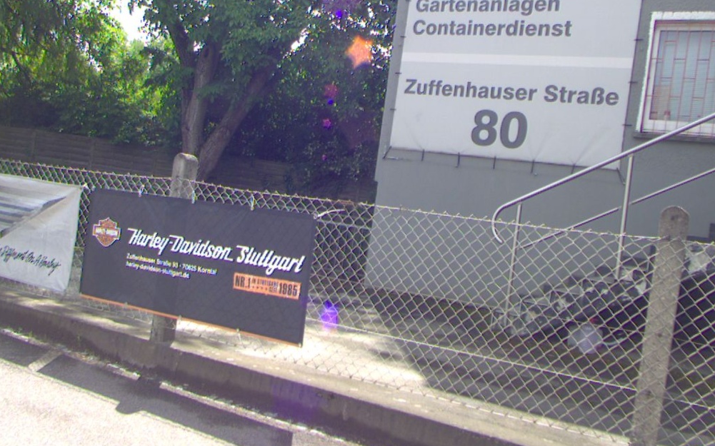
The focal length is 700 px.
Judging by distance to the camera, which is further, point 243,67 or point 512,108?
point 243,67

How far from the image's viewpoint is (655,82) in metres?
8.47

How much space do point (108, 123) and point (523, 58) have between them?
1201 cm

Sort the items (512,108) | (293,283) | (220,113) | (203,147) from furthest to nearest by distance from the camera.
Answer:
(220,113), (203,147), (512,108), (293,283)

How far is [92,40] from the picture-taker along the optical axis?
73.5ft

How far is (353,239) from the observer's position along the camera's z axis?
15.8m

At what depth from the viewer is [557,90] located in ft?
29.2

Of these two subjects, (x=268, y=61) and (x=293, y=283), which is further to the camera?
(x=268, y=61)

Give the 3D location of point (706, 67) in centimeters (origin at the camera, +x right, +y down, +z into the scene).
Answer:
(407, -176, 846)

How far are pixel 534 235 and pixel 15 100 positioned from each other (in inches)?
703

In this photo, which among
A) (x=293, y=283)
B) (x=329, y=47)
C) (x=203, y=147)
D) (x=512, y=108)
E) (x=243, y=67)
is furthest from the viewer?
(x=203, y=147)

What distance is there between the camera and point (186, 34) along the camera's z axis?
16338 mm

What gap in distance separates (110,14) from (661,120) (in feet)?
60.4

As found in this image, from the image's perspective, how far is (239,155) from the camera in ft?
58.1

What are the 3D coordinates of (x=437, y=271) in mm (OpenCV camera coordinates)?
(1045, 617, 9478)

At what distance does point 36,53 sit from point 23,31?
815 mm

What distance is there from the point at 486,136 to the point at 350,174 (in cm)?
754

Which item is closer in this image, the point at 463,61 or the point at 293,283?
the point at 293,283

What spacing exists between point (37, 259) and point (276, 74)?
40.3 feet

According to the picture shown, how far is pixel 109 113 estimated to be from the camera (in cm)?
1718

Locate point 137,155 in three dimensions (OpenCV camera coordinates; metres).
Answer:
(-5.70, -1.68, 17.85)

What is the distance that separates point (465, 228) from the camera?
938 cm

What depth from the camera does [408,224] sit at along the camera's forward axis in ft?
31.9
